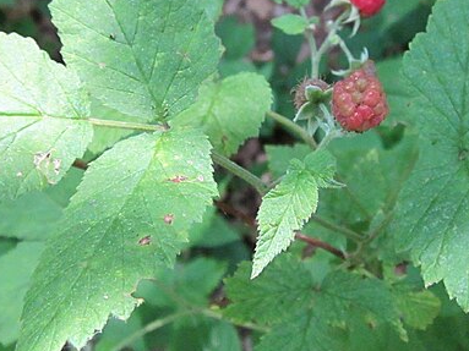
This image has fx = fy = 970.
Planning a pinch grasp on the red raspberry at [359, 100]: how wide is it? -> about 1.4cm
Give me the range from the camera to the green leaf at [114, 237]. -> about 20.6cm
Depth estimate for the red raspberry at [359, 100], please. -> about 23.5cm
